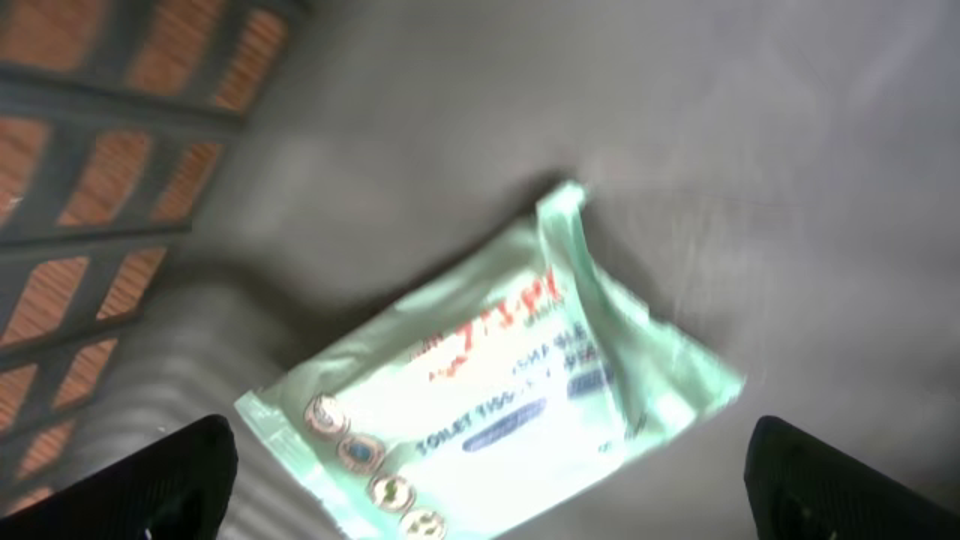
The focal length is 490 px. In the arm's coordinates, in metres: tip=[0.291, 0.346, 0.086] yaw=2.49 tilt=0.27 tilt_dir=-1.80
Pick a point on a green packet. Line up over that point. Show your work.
Green packet: at (515, 381)
Where the gripper would land: (496, 356)
Gap right in the picture ≈ 0.005 m
Gap up in the picture ≈ -0.007 m
Picture right, in the arm's axes = (cos(yaw), sin(yaw)) = (cos(2.49), sin(2.49)) = (-0.795, 0.606)
Picture up, in the arm's axes = (-sin(yaw), cos(yaw)) = (-0.606, -0.795)
Move = gap right × picture right + gap up × picture up = 0.005 × (-0.795, 0.606) + (-0.007) × (-0.606, -0.795) = (0.000, 0.009) m
Goal = tip + move = (0.291, 0.346) + (0.000, 0.009) = (0.291, 0.355) m
Distance to move = √(0.000² + 0.009²) = 0.009 m
Already lined up (within 0.02 m)? 0.009 < 0.02, so yes
